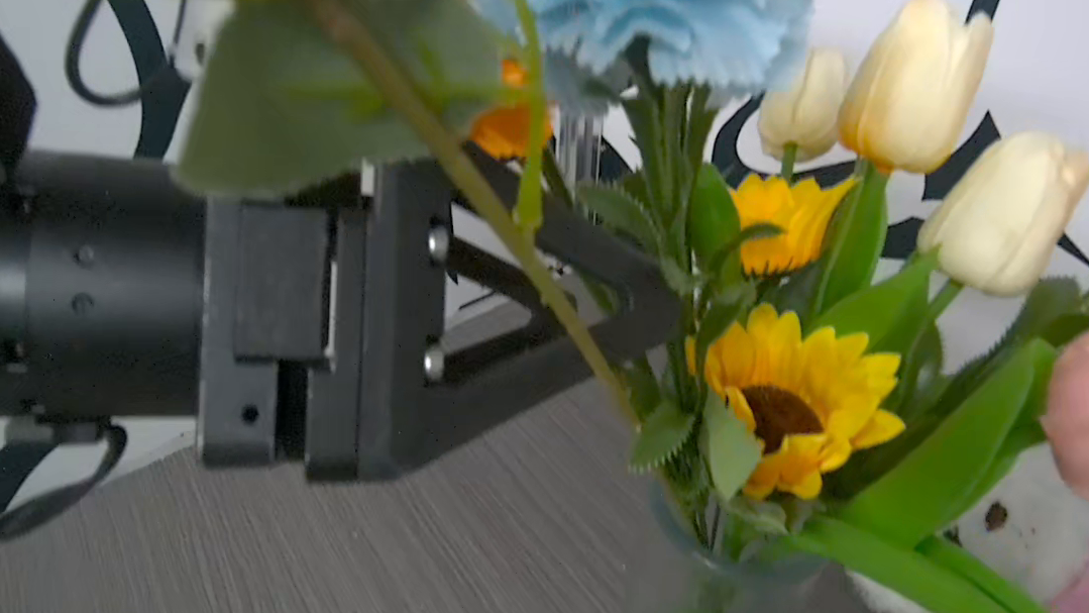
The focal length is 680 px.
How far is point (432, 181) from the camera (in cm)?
12.4
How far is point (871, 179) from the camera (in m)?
0.21
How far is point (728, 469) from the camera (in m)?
0.18
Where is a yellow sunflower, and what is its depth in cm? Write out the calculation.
Position in the image: (803, 392)
Edge pixels: (783, 314), (836, 467)
Size in the image = sqrt((836 - 783)**2 + (467 - 314)**2) = 162 px
Real size ~ 4.5 cm
Distance = focal length * real size / size in the image = 680 * 4.5 / 162 = 18.9 cm
